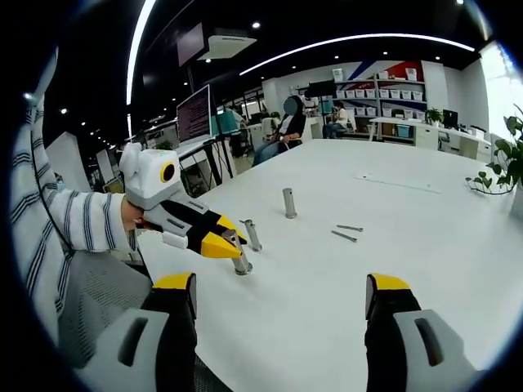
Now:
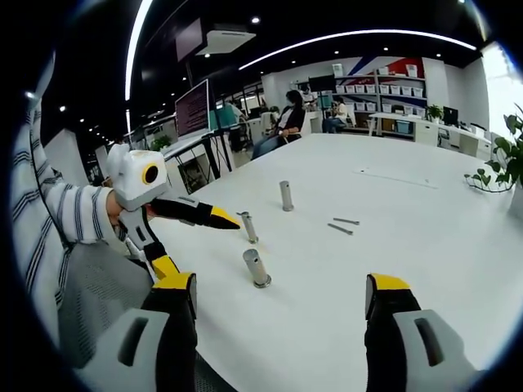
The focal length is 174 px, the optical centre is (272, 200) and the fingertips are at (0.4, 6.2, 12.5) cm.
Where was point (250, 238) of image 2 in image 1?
[253, 246]
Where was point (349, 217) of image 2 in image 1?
[353, 224]
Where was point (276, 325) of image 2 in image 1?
[278, 329]
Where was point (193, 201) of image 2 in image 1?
[201, 207]
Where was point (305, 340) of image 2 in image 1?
[307, 344]
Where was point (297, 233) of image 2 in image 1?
[300, 240]
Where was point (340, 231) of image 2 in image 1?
[344, 238]
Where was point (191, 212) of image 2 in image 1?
[199, 220]
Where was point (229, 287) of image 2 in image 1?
[230, 291]
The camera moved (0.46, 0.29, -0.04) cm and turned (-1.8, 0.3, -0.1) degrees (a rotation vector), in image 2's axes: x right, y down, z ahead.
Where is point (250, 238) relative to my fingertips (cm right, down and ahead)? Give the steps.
Match in image 1: (253, 246)
Lens distortion: small
Without the rotation = (253, 246) rotated by (1.8, -0.3, 0.1) degrees = (252, 240)
Parallax in x = 252 − 250 = 2 px, too small to triangulate
Depth ≈ 30.6 cm
Right of the camera = (x − centre x) × depth ÷ focal length = (250 − 272) × 30.6 ÷ 174 = -3.9 cm
Down from the camera = (y − centre y) × depth ÷ focal length = (238 − 200) × 30.6 ÷ 174 = 6.7 cm
Offset = (right, down, depth) − fingertips = (-3.9, 6.7, 30.6) − (0.4, 6.2, 12.5) = (-4.3, 0.5, 18.1) cm
Between the fingers? no
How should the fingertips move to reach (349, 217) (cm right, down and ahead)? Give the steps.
Match in image 1: (353, 224)
Lens distortion: small
Without the rotation = (353, 224) rotated by (1.8, -0.3, 0.1) degrees = (352, 219)
Parallax in x = 352 − 349 = 3 px, too small to triangulate
Depth ≈ 32.0 cm
Right of the camera ≈ 15.3 cm
Down from the camera ≈ 3.5 cm
Offset = (right, down, depth) − fingertips = (15.3, 3.5, 32.0) − (0.4, 6.2, 12.5) = (14.9, -2.7, 19.5) cm
Between the fingers? no
